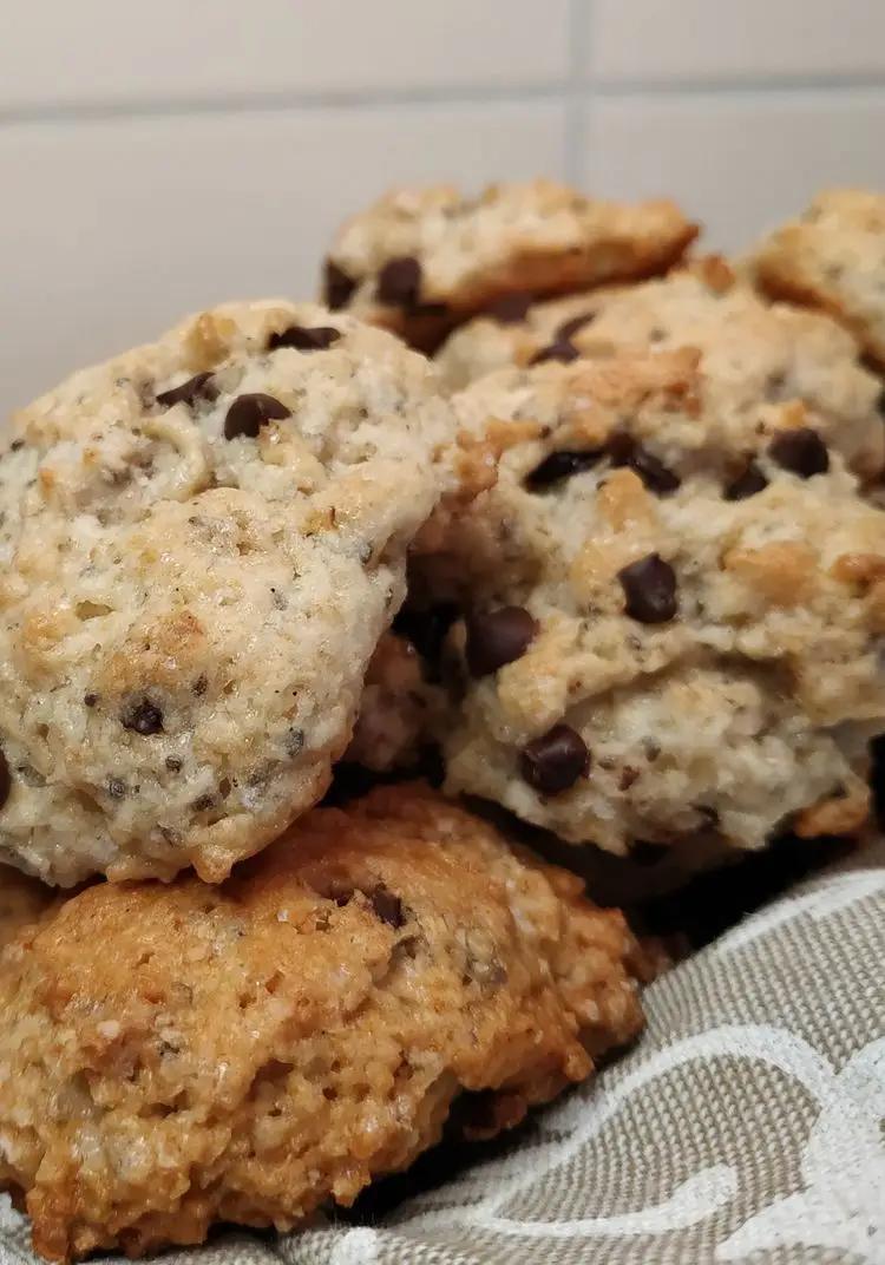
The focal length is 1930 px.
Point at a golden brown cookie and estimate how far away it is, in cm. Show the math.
Position in the image: (491, 253)
Opposite edges: (326, 274), (695, 225)
Size in pixels = sqrt((695 - 326)^2 + (274 - 225)^2) = 372 px
True size ≈ 5.7 cm
Distance = focal length * true size / size in pixels = 1930 * 5.7 / 372 = 29.6 cm
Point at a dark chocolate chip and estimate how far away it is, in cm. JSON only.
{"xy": [427, 634], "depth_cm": 25.8}
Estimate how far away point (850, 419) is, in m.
0.271
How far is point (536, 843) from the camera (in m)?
0.258
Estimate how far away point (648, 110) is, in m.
0.386
